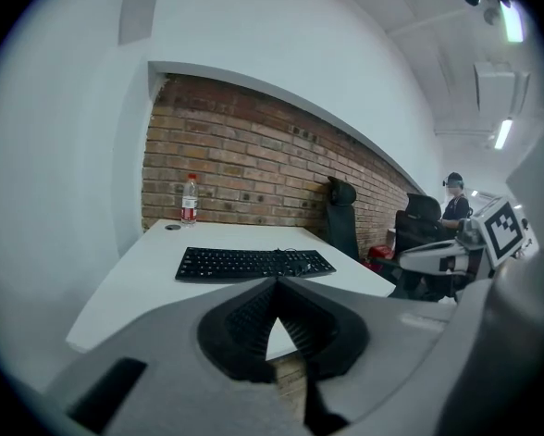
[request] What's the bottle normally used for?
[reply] Holding a drink
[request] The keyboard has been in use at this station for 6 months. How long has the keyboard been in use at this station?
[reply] 6 months
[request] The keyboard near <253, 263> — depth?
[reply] Around 14.6 inches.
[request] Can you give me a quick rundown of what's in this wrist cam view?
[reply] A white table stands by a brick wall, with a black keyboard and a clear bottle on it. Off to the right there are black office chairs and a person in dark clothing, plus a white device with a black and white square marker. The gripper's black fingers show at the bottom.
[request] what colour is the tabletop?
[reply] White
